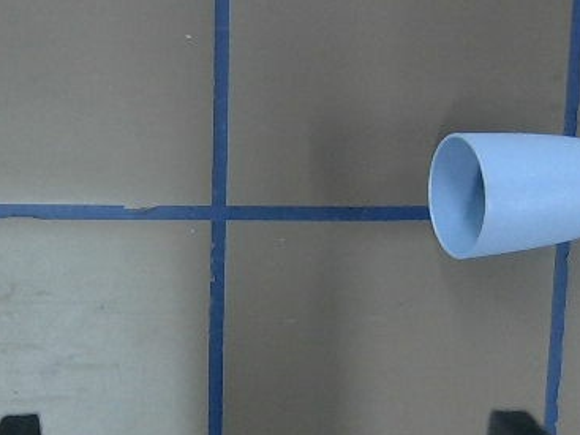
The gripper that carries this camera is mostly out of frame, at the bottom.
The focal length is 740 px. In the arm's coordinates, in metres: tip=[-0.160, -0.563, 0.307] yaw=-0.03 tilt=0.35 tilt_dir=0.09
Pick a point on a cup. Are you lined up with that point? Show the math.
Cup: at (508, 193)
Where the gripper would land: (63, 231)
Error right in the picture ≈ 0.239 m
Error up in the picture ≈ 0.023 m
Picture right, in the arm's axes = (cos(yaw), sin(yaw)) = (cos(-0.03), sin(-0.03)) = (1.000, -0.030)
Picture up, in the arm's axes = (-sin(yaw), cos(yaw)) = (0.030, 1.000)
Move = error right × picture right + error up × picture up = 0.239 × (1.000, -0.030) + 0.023 × (0.030, 1.000) = (0.240, 0.016) m
Target = tip + move = (-0.160, -0.563) + (0.240, 0.016) = (0.080, -0.547) m
Length of the move = √(0.240² + 0.016²) = 0.241 m
Lined up (within 0.02 m)? 0.241 ≥ 0.02, so no
